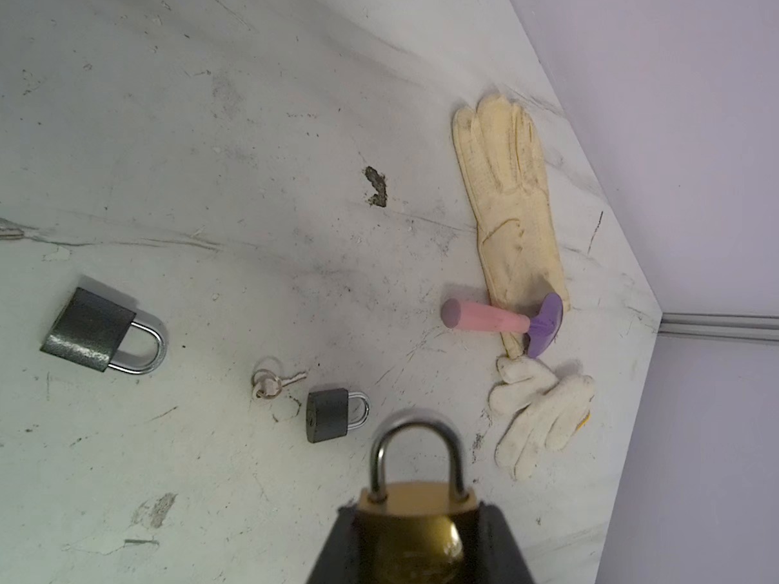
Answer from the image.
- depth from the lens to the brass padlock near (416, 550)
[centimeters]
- 7.9 cm
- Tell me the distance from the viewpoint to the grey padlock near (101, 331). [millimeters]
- 218 mm
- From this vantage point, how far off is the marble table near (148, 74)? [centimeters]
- 24.2 cm
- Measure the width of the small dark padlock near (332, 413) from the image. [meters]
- 0.034 m
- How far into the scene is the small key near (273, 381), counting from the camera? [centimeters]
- 29.1 cm
